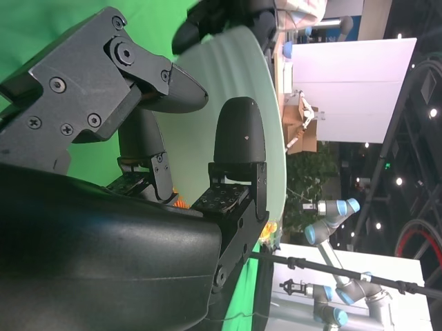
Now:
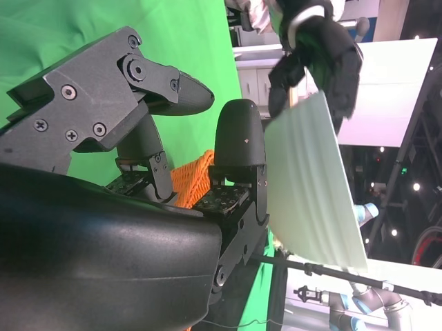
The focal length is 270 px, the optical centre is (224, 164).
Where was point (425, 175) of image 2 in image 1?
[407, 170]
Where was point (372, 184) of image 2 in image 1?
[357, 179]
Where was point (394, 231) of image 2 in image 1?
[378, 224]
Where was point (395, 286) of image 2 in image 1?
[372, 277]
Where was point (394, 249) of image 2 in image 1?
[378, 242]
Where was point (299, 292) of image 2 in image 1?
[285, 286]
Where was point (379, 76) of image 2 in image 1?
[362, 74]
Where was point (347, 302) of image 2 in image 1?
[331, 294]
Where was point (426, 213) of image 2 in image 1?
[408, 206]
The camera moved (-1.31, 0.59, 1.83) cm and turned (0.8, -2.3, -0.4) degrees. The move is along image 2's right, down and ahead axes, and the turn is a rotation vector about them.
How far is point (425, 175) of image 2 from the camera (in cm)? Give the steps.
Same point in image 1: (407, 170)
Lens distortion: small
Corrected for the turn = (407, 170) rotated by (-0.8, 2.3, 0.4) degrees = (423, 175)
Shift in x = 423 - 425 = -2 px, too small to triangulate
Depth by eye ≈ 422.9 cm
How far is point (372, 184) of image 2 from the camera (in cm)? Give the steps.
Same point in image 1: (357, 179)
Lens distortion: small
Corrected for the turn = (357, 179) rotated by (-0.8, 2.3, 0.4) degrees = (371, 184)
Shift in x = 371 - 372 = -1 px, too small to triangulate
Depth by eye ≈ 516.7 cm
